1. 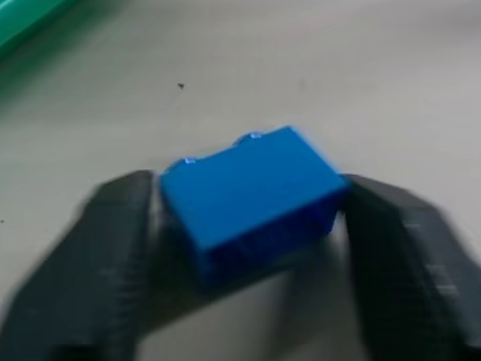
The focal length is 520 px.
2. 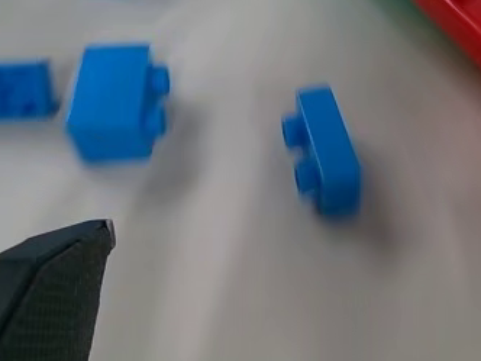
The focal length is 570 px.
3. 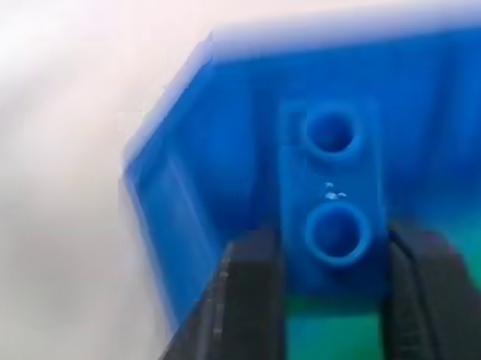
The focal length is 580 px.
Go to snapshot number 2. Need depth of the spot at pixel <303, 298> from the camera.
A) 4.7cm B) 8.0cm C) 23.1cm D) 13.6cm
D)
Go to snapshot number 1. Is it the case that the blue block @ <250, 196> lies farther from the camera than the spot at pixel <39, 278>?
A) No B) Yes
B)
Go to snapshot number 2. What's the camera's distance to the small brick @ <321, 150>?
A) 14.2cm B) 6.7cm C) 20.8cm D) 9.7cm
A)
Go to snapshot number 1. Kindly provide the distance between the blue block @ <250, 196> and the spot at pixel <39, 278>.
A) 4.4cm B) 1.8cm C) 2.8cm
A)
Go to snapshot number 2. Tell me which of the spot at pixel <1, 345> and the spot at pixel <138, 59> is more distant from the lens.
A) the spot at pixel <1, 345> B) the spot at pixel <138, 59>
B)
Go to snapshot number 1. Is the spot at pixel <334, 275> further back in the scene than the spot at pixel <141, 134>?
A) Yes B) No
B)
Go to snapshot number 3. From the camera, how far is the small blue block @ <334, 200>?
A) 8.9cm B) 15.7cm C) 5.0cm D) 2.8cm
A)
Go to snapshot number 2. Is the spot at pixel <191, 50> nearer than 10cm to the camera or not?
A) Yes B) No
B)
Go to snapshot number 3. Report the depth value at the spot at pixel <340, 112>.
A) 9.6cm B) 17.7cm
A)
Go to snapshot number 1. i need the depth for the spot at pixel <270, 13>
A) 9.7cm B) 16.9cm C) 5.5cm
B)
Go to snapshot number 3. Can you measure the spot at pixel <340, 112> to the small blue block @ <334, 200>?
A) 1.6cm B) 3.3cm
A)
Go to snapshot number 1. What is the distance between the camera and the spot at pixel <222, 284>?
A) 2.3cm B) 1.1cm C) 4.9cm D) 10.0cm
D)
